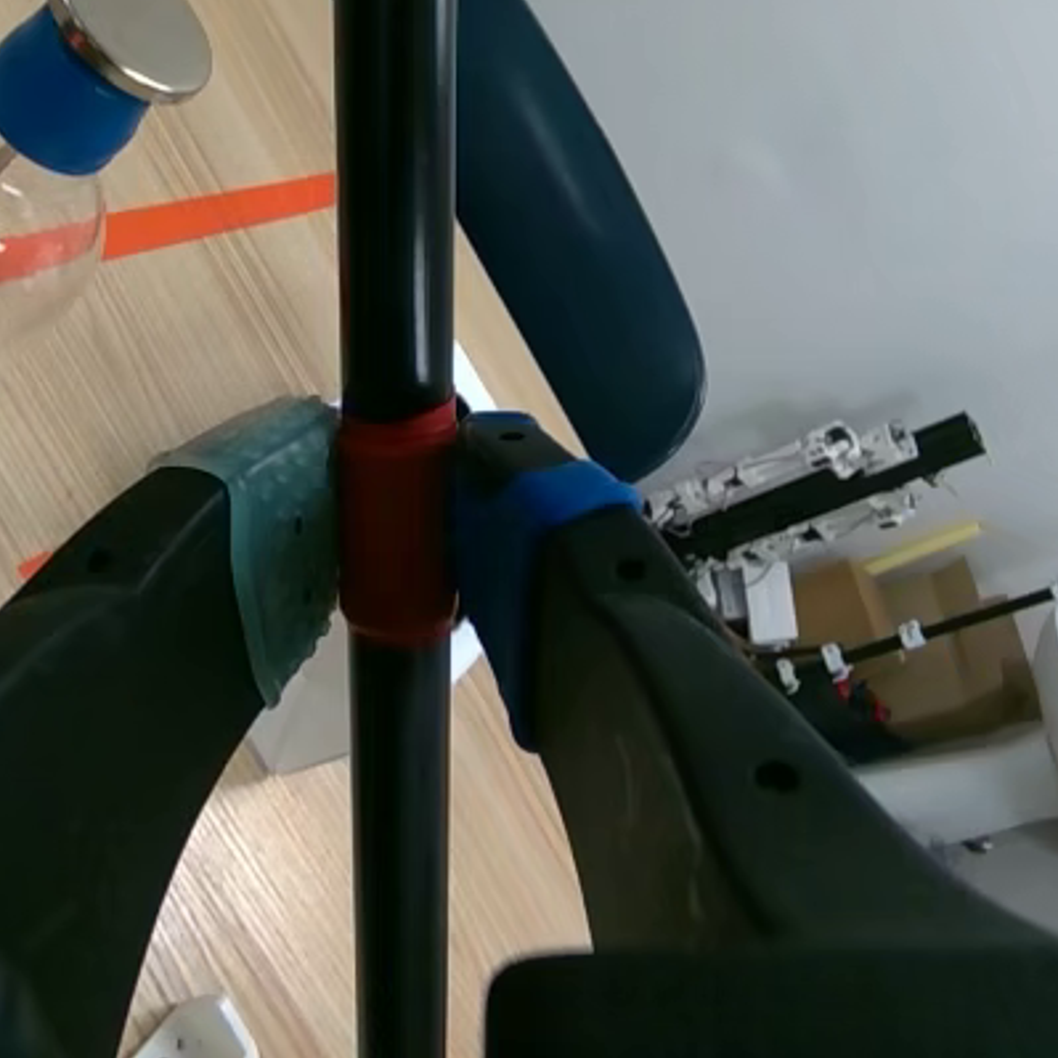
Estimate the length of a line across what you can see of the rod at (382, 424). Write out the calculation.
Real size ≈ 1.3 cm
Edges: (340, 424), (454, 424)
Apparent size = 454 − 340 = 114 px
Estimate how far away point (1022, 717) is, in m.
2.229
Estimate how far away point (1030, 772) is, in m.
2.116
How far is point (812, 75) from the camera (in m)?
1.373
